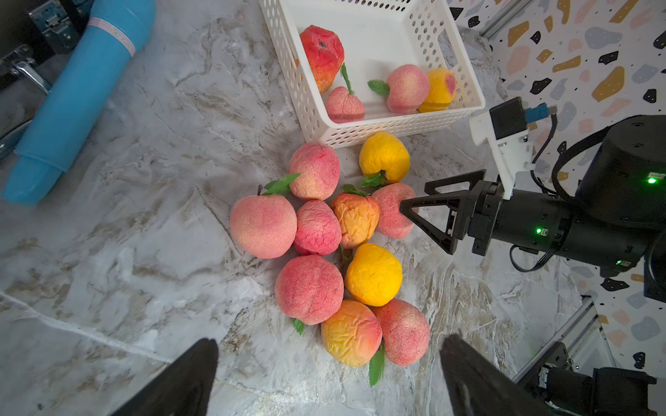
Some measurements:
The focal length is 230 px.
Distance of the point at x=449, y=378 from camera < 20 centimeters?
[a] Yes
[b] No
[a]

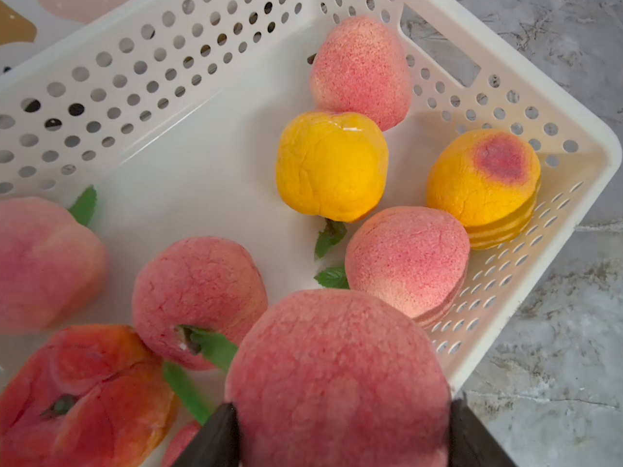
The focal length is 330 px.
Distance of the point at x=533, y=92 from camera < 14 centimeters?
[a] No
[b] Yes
[a]

